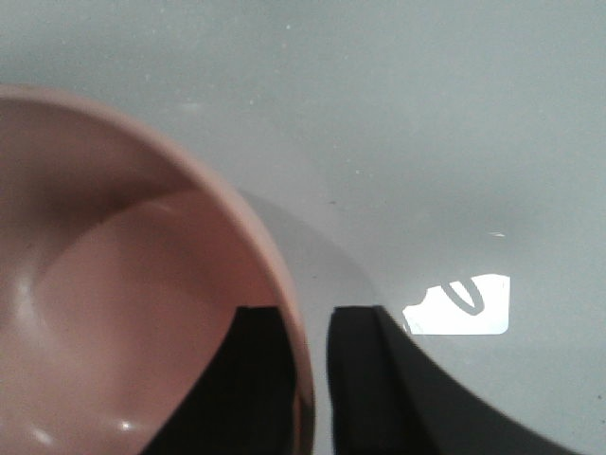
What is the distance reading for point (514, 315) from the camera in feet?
0.506

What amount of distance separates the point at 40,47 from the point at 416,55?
12.4cm

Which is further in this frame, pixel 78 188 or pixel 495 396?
pixel 495 396

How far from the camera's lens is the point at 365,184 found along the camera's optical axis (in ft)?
0.499

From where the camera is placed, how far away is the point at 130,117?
0.149 metres

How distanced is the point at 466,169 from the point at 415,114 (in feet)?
0.078

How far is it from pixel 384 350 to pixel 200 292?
0.078 m

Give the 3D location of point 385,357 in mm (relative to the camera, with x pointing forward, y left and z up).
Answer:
(87, -16, -26)

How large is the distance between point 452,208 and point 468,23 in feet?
0.183

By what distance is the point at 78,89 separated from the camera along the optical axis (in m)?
0.159

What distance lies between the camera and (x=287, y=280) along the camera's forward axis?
0.156 meters

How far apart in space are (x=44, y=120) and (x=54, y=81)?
0.152 feet

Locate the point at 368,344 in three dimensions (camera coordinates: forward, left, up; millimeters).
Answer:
(92, -13, -25)

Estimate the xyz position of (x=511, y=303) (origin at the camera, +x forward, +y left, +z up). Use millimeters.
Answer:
(154, -69, -28)

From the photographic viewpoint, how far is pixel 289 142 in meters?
0.152

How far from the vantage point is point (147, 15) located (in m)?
0.152

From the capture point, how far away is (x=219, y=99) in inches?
6.02

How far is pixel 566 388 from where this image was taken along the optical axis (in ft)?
0.513

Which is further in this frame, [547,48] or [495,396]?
[495,396]

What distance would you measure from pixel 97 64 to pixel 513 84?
134 millimetres
